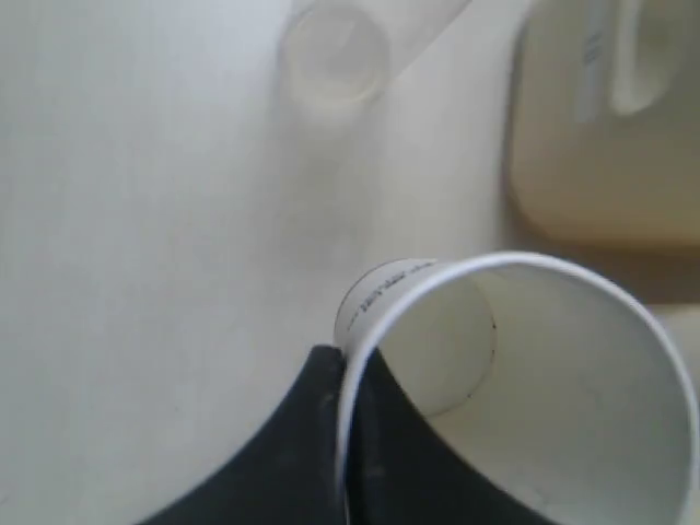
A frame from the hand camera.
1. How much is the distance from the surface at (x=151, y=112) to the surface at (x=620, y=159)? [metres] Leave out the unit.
0.217
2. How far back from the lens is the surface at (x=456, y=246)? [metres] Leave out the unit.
0.310
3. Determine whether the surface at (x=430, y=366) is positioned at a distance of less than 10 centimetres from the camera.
no
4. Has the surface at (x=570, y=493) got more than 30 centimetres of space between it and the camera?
no
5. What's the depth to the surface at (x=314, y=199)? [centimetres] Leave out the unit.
28.9
